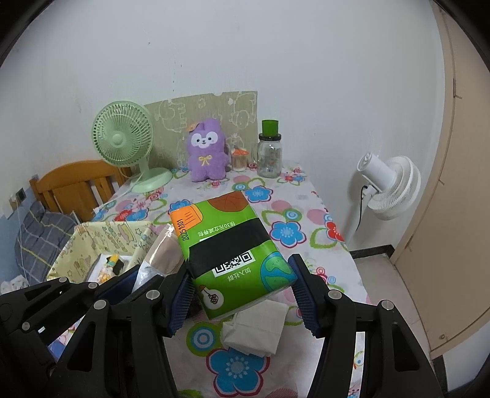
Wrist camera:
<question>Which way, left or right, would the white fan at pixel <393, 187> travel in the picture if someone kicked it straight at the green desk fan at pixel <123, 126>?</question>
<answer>left</answer>
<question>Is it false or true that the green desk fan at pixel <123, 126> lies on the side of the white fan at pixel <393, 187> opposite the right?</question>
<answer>true</answer>
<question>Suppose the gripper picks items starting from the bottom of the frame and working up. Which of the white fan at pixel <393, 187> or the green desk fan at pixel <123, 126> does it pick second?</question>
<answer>the green desk fan</answer>
